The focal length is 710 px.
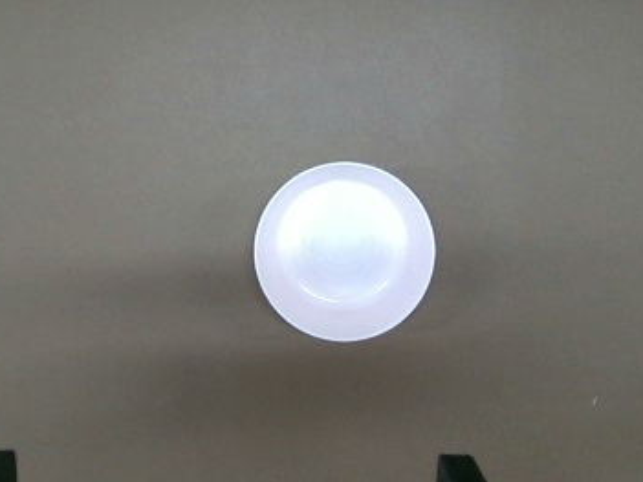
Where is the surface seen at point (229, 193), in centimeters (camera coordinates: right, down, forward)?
(-6.8, -3.6, 52.3)

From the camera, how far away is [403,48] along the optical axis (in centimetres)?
51.3

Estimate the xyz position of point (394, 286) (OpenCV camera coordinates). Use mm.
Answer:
(53, 33, 532)

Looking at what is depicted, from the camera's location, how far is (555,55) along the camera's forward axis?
514 mm

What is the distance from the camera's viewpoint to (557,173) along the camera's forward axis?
524 mm

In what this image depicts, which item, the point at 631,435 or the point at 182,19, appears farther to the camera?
the point at 631,435

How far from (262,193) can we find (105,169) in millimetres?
120

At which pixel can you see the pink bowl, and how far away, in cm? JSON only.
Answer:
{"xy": [343, 251], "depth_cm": 53.0}

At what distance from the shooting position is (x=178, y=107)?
20.29 inches

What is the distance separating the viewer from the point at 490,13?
1.678 ft

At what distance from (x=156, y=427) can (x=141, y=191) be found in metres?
0.181

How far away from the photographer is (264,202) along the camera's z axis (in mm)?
524

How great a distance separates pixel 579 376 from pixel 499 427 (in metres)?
0.070

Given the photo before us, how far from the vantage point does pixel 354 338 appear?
535 millimetres

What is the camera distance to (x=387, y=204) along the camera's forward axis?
52.4 centimetres

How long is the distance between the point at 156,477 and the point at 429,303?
248 millimetres
